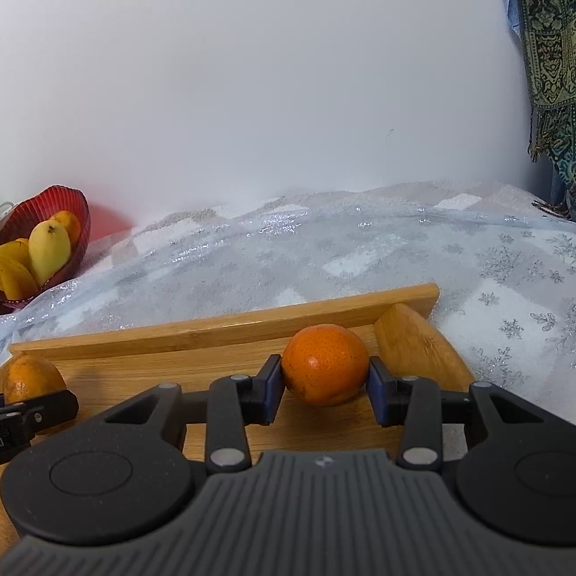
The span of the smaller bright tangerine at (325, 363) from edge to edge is 3.5 cm.
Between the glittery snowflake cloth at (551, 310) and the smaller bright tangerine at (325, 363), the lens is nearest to the smaller bright tangerine.
